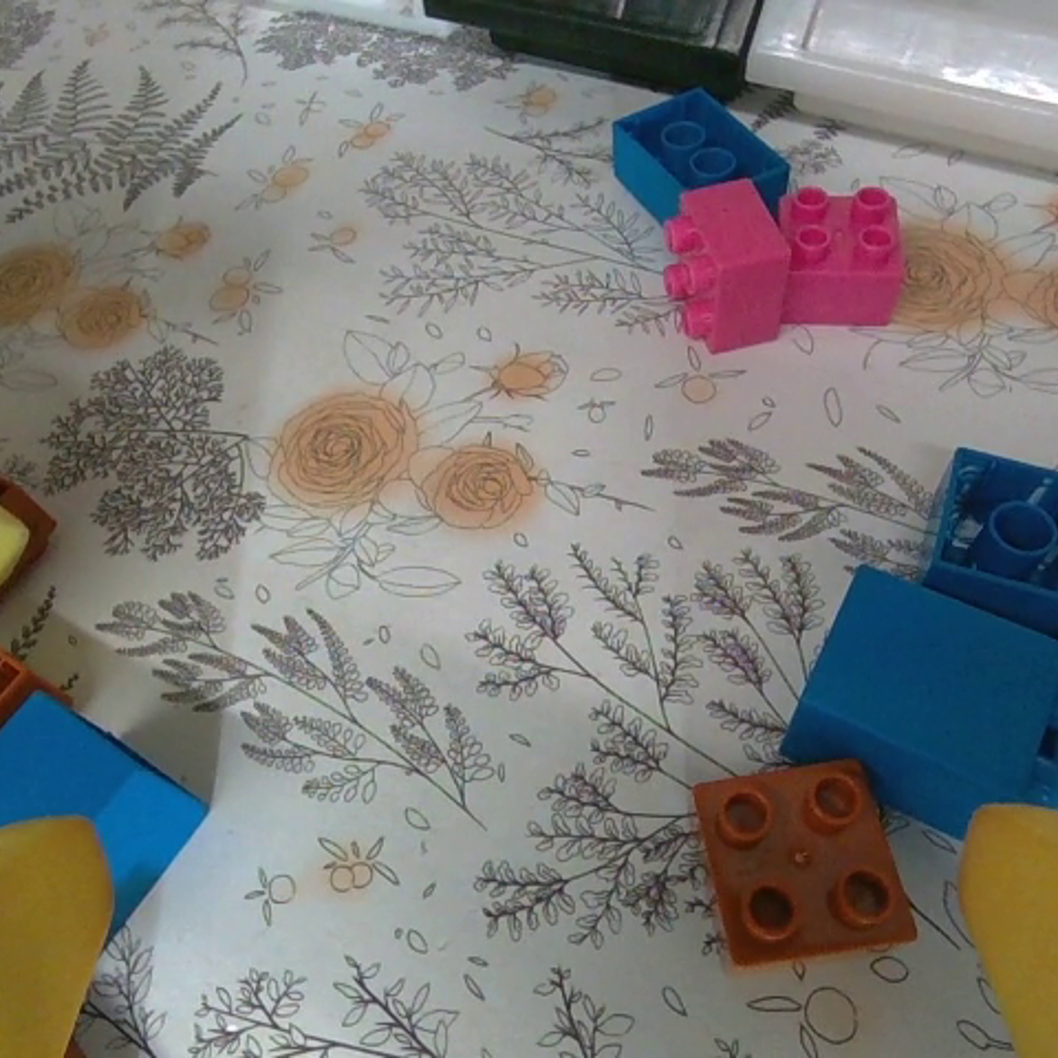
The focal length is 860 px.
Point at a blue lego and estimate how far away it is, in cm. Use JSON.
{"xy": [682, 144], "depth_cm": 26.3}
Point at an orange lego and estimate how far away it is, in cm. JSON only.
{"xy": [805, 876], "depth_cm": 14.9}
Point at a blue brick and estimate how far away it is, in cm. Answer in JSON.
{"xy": [931, 688], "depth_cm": 15.1}
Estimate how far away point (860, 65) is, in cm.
24.6
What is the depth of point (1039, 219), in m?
0.252
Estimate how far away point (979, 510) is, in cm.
18.8
